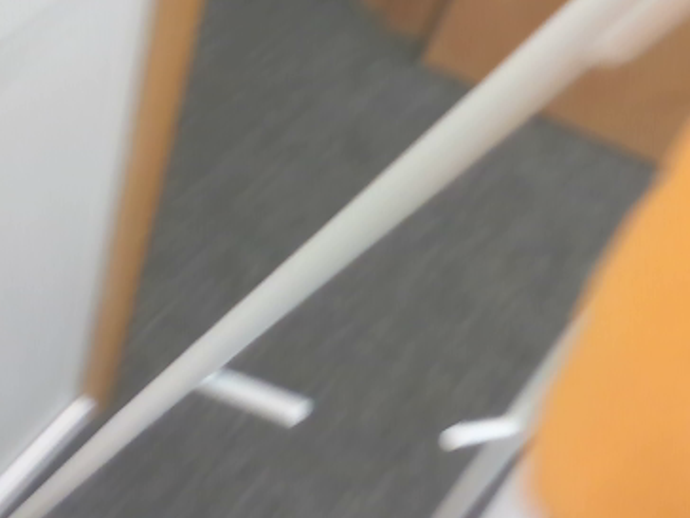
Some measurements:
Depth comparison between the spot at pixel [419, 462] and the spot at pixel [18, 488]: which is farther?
The spot at pixel [419, 462]
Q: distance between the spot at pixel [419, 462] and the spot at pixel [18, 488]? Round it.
~0.5 m
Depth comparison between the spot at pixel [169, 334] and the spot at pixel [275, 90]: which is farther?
The spot at pixel [275, 90]
